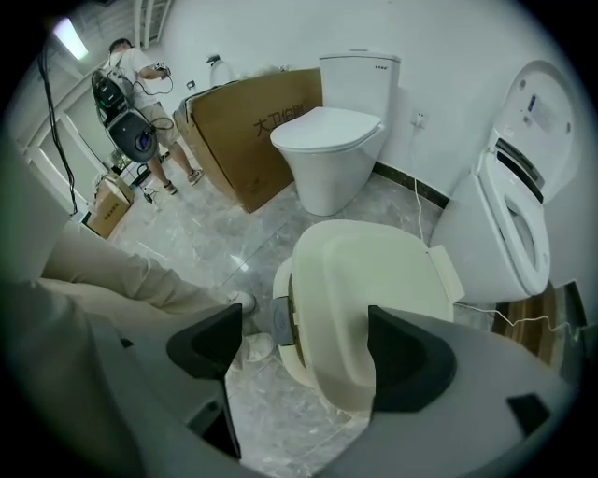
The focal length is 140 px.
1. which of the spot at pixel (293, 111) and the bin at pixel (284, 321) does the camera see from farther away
spot at pixel (293, 111)
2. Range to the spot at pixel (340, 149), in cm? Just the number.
38.1
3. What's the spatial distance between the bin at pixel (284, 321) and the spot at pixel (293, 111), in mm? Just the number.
903
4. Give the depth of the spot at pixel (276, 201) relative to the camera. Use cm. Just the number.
85.4
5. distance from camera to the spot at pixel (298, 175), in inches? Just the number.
22.0
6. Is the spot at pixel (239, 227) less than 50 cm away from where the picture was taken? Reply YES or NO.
NO
